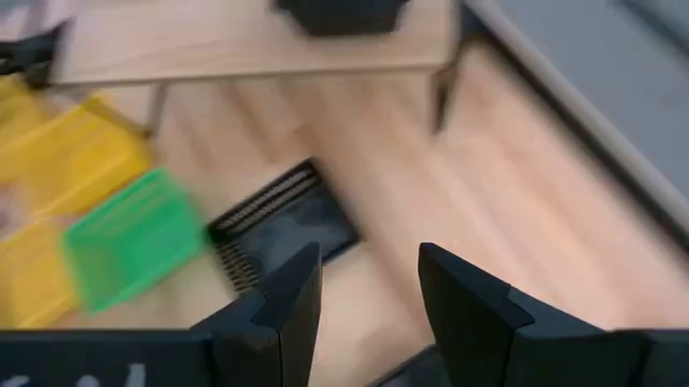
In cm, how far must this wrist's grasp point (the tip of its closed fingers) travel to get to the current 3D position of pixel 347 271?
31.2

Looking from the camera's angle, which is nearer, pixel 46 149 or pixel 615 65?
pixel 615 65

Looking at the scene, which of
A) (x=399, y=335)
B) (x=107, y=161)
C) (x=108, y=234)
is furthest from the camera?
(x=107, y=161)

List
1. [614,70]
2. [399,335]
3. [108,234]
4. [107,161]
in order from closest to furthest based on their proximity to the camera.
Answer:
[399,335] < [614,70] < [108,234] < [107,161]

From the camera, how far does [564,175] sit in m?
0.401

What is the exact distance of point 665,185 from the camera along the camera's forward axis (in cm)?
37.1

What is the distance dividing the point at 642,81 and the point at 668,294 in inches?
9.67

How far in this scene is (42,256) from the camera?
47.9 centimetres

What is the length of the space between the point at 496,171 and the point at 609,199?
0.407 ft

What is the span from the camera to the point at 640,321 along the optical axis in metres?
0.355

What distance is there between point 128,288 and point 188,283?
6.6 cm

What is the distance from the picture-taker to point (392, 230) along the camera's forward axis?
16.40 inches

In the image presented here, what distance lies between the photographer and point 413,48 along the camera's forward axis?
0.304 m

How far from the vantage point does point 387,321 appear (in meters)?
0.392

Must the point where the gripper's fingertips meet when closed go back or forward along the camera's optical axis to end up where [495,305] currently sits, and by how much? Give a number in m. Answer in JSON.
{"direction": "back", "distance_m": 0.043}

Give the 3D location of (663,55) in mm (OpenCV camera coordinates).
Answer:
(394, -172, 420)

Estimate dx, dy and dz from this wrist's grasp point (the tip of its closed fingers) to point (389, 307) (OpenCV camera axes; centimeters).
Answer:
(4.5, 10.9, 28.7)

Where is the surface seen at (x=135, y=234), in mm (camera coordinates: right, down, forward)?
(-278, 53, 468)

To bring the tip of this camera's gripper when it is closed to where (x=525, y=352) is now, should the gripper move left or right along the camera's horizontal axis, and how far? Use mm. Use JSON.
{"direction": "right", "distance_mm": 20}

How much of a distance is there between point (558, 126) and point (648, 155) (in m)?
0.095

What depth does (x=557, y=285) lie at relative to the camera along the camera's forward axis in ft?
1.228

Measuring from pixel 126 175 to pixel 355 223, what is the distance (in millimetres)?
324

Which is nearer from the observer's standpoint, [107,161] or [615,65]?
[615,65]

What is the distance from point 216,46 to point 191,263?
0.874 ft

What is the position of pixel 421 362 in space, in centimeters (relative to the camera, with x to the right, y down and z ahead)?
(8.7, 18.1, 37.4)

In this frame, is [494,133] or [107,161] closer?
[494,133]

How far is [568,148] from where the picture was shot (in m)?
0.407
